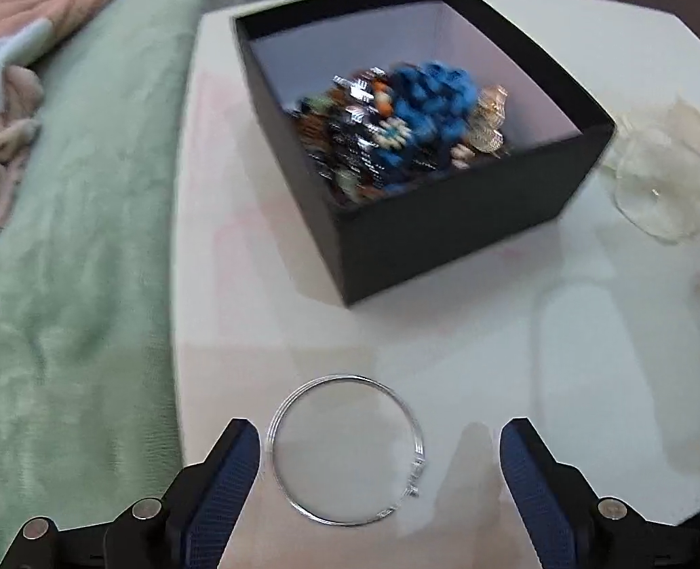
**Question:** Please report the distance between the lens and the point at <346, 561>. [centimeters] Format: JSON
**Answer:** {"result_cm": 11.3}

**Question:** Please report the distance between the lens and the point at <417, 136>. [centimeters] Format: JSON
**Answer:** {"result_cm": 15.2}

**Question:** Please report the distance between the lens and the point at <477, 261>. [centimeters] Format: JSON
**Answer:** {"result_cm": 15.7}

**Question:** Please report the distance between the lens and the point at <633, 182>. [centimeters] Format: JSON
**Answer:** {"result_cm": 16.5}

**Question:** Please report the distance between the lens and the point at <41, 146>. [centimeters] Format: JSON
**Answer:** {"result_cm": 20.9}

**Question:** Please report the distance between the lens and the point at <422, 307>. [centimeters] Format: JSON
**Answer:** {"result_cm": 15.0}

